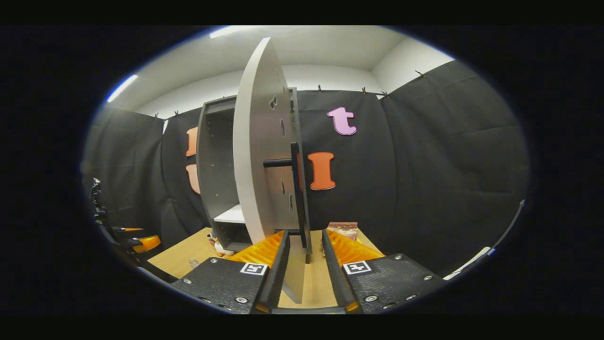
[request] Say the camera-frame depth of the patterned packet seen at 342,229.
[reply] Around 74.1 cm.
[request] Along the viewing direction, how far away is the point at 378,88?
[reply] Around 90.3 cm.
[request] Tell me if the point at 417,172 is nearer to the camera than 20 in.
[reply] No.
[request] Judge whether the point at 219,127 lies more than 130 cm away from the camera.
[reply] No.
